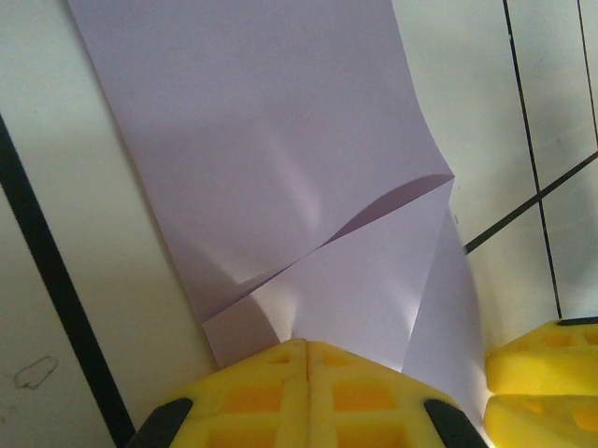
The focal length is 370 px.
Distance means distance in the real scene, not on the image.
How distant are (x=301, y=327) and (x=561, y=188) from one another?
7.28 inches

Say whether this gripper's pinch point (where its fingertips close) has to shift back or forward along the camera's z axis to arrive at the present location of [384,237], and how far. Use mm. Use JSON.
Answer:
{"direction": "forward", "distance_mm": 23}

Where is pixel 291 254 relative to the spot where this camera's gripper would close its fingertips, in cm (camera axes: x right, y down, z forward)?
(-0.3, -2.7, 0.2)

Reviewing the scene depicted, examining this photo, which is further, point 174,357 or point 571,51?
point 571,51

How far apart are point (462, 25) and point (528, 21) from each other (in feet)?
0.211

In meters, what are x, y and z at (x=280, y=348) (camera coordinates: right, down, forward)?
(-0.004, 0.028, 0.085)

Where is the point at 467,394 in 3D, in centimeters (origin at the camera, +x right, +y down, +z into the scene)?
(6.6, 6.6, 14.3)

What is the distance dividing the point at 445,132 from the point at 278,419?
0.119 metres

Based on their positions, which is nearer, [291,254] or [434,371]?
[291,254]

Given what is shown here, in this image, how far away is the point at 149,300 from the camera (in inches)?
2.96

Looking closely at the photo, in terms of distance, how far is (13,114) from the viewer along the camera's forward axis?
0.063m

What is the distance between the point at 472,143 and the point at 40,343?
15.3cm

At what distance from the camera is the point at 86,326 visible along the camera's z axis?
0.068 metres

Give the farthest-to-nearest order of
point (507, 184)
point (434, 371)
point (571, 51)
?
1. point (571, 51)
2. point (507, 184)
3. point (434, 371)

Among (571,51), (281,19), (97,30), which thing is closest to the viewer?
(97,30)

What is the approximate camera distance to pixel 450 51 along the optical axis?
14.1 centimetres

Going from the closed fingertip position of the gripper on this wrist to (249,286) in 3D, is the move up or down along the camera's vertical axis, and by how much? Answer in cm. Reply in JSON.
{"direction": "up", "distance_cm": 2.0}

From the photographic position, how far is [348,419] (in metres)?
0.059

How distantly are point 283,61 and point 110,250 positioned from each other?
0.063 metres

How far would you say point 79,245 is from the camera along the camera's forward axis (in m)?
0.068

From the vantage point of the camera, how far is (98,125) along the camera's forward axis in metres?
0.070

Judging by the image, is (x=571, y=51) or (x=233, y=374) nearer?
(x=233, y=374)

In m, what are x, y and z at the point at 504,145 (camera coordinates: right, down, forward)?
(0.093, -0.036, 0.165)

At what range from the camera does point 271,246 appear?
9.2 cm

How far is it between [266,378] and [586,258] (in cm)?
23.7

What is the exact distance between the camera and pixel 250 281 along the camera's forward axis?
3.50 inches

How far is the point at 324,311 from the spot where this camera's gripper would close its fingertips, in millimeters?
15
